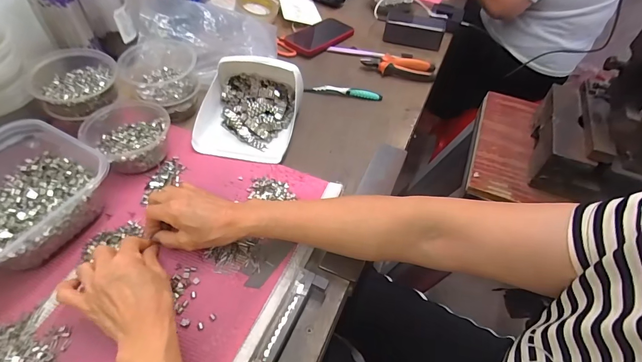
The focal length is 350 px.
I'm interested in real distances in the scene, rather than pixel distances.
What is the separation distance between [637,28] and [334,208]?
6.862 feet

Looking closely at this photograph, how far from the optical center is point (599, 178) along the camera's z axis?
537 millimetres

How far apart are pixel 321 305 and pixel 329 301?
0.42 inches

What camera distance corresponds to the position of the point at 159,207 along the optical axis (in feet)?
1.325

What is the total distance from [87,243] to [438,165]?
0.778 meters

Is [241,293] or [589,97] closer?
[241,293]

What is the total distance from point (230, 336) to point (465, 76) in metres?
0.902

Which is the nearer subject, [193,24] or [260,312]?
[260,312]

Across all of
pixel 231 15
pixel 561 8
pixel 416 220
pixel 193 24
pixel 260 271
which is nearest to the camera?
pixel 416 220

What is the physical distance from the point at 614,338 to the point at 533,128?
53.2cm

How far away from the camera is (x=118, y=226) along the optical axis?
454 mm

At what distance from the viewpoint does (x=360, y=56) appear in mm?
747

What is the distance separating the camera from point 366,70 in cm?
71.8

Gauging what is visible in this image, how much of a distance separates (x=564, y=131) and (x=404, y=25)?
397mm

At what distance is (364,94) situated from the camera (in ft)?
2.152

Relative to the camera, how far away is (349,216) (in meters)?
0.387

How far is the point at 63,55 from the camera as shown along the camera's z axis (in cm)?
52.4

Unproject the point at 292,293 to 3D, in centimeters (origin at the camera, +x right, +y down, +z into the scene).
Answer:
(-3.2, 12.6, 39.1)

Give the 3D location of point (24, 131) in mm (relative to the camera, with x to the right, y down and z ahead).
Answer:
(-383, -64, 450)

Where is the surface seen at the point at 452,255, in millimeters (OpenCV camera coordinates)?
(137, 78, 363)

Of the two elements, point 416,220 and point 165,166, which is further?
point 165,166

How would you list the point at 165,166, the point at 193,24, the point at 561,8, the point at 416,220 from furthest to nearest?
the point at 561,8, the point at 193,24, the point at 165,166, the point at 416,220

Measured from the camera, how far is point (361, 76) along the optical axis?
2.357 feet
